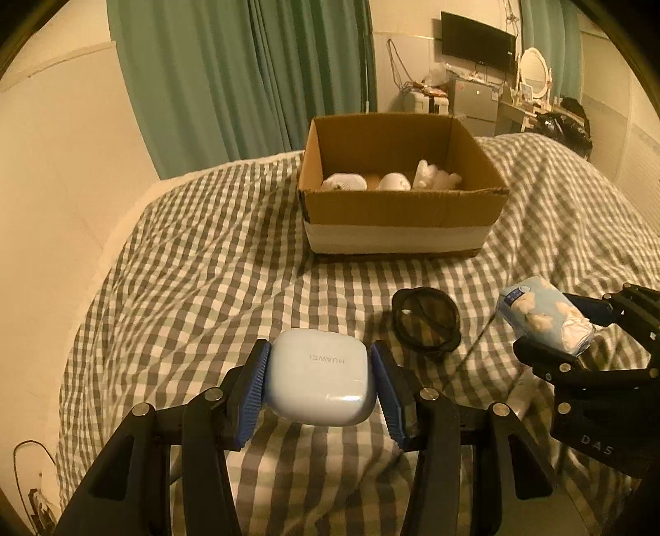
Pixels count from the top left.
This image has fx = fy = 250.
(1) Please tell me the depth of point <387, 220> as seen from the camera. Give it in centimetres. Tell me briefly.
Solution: Estimated at 24.1 cm.
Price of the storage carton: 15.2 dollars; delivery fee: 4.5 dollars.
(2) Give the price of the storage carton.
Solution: 15.2 dollars
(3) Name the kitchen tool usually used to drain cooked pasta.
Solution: A colander
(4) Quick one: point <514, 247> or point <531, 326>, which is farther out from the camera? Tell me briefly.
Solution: That would be point <514, 247>.
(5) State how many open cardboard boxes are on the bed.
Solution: There is one open cardboard box on the bed.
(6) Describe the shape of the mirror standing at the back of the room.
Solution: Oval
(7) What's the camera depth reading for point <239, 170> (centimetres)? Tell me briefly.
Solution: It's roughly 46.2 cm from the lens.
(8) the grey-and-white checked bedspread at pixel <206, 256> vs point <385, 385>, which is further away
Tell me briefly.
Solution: My answer is the grey-and-white checked bedspread at pixel <206, 256>.
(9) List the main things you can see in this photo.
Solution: In view are a bed with a checked cover, a cardboard box holding white items, a pale rounded case, a black ring-shaped object, a small plastic-wrapped packet, black grippers, green curtains, a dark screen and a mirror.
